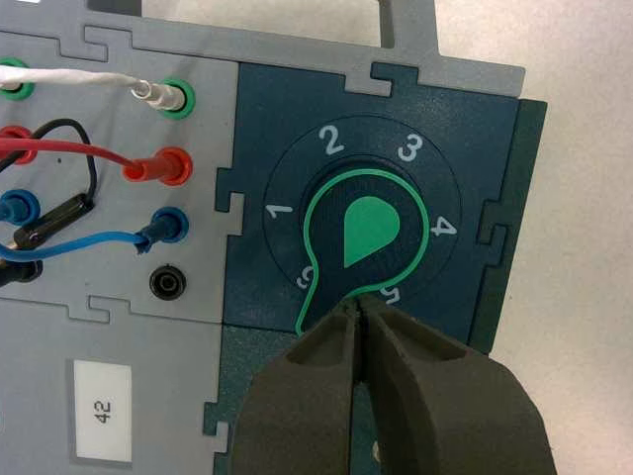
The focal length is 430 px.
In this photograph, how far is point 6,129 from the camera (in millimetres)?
154

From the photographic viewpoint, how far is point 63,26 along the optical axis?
0.15m

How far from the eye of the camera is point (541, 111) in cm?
14.9

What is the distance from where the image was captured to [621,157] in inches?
9.31

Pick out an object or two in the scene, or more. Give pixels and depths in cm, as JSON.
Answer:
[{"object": "knob", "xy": [368, 234], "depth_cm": 14.0}]

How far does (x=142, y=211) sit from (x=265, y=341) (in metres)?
0.07

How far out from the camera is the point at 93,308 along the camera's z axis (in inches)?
6.82

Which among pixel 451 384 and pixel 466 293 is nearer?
pixel 451 384

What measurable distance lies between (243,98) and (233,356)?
0.10 metres

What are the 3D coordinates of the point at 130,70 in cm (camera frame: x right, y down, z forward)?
(-6.5, -5.8, 15.0)

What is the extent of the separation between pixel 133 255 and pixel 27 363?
0.07 metres

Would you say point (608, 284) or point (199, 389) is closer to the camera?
point (199, 389)

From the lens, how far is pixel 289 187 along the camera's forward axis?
0.520 ft

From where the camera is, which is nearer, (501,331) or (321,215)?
(321,215)

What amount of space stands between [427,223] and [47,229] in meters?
0.14

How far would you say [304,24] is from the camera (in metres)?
0.23

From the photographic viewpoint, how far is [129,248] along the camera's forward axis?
0.17m

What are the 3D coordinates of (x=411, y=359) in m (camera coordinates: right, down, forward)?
(0.020, 0.025, 0.088)
